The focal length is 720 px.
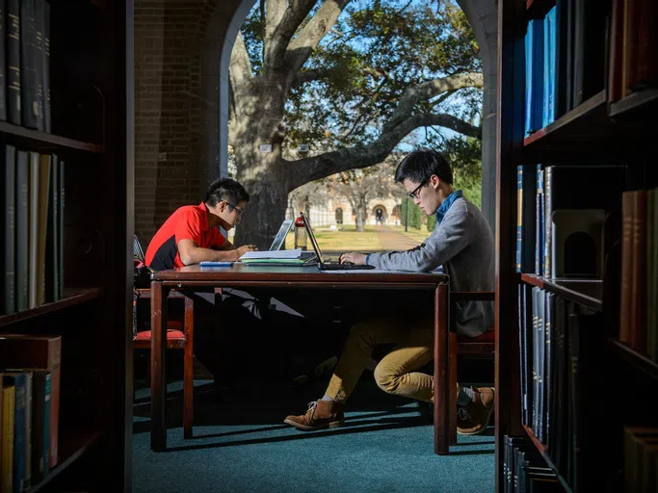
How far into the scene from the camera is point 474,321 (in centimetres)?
337

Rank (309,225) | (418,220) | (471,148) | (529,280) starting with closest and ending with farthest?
1. (529,280)
2. (309,225)
3. (471,148)
4. (418,220)

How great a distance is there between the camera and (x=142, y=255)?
4637 millimetres

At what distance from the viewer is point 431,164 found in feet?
11.4

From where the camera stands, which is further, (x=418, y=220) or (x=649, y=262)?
(x=418, y=220)

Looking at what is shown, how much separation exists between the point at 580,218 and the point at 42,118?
1354mm

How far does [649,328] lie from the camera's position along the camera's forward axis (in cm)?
113

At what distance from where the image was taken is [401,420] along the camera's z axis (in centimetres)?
377

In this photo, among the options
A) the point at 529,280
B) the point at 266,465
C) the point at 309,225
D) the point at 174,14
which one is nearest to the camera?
the point at 529,280

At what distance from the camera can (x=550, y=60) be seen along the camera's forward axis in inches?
72.7

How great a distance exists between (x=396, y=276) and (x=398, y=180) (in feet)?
2.03

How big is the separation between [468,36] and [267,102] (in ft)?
21.2

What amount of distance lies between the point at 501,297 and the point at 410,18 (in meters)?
15.5

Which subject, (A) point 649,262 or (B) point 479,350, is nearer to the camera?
(A) point 649,262

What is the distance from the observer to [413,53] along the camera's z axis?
53.8ft

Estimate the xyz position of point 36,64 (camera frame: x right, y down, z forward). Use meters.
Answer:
(-0.65, -0.41, 1.60)

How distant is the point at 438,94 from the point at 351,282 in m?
12.9

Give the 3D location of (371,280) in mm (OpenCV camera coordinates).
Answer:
(181, 146, 3090)

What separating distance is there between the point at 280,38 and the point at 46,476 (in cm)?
1056

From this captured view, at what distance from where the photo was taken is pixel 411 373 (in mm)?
3411

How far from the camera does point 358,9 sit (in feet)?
54.5

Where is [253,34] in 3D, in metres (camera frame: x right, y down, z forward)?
(-1.67, -4.73, 16.09)
